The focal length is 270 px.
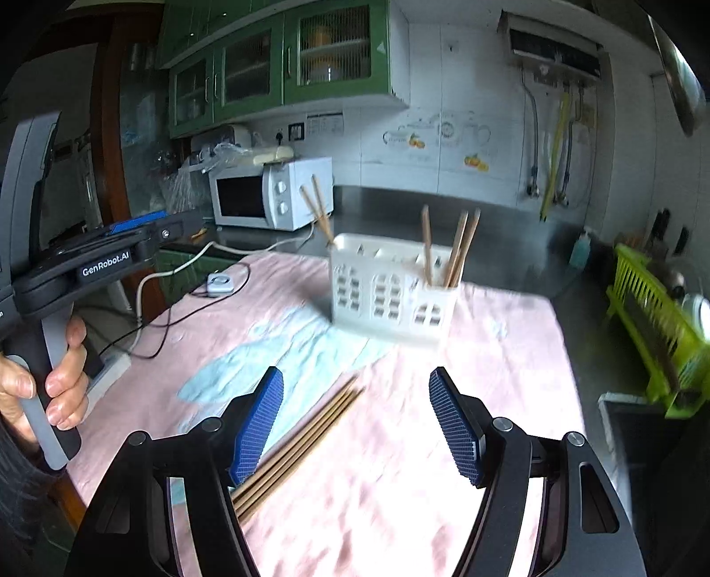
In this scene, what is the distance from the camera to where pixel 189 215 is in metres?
0.162

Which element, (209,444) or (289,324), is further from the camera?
(289,324)

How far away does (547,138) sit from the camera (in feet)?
2.306

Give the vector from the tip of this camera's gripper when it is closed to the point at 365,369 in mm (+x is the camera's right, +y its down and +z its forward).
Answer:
(15, 60, 252)

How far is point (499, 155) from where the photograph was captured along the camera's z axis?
83.3 cm

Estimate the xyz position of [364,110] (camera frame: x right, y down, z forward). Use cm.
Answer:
(4.3, -79.3, 92.9)

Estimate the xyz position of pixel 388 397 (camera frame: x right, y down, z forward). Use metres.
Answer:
(0.045, 0.124, 0.339)

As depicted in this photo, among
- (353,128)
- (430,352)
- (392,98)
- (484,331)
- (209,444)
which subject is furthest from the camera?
(353,128)

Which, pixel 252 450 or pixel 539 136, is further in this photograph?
pixel 539 136

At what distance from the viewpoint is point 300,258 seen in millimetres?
711

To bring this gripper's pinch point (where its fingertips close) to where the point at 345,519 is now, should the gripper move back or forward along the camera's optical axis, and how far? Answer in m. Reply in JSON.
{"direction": "forward", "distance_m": 0.075}

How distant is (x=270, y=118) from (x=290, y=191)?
1.946 feet

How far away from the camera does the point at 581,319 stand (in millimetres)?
495

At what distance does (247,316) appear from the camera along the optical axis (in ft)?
1.608

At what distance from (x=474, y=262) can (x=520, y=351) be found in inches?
16.10

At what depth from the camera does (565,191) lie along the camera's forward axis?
0.762 m

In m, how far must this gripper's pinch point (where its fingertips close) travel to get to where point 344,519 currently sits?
0.191

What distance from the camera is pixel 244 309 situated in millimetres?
508

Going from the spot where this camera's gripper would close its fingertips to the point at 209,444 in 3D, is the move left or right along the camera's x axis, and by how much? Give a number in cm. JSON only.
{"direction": "left", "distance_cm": 4.4}

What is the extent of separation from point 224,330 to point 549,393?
1.797 ft

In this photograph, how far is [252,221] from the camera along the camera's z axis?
976mm

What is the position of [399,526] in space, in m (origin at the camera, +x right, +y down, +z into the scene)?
(0.043, 0.217, 0.196)

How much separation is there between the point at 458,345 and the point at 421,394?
0.123m

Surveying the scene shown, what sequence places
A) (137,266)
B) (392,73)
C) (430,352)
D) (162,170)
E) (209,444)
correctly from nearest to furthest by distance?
(209,444), (137,266), (430,352), (392,73), (162,170)

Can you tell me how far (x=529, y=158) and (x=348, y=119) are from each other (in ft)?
2.475

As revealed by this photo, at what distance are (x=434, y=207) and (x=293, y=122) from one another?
29.75 inches
